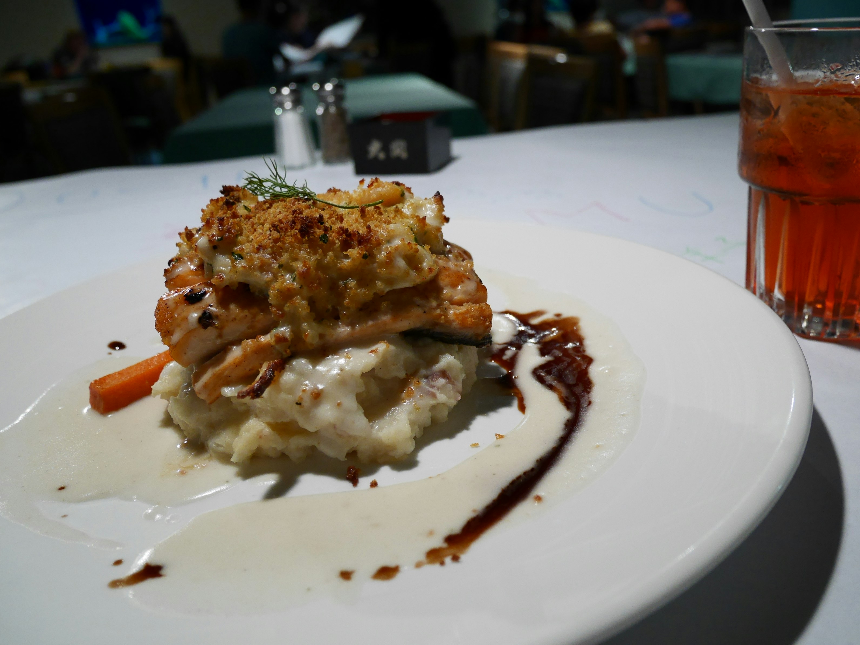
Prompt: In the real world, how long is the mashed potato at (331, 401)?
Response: 9.5 cm

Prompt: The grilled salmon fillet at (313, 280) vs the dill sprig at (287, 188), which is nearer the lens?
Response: the grilled salmon fillet

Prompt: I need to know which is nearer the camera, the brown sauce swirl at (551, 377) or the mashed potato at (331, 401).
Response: the mashed potato

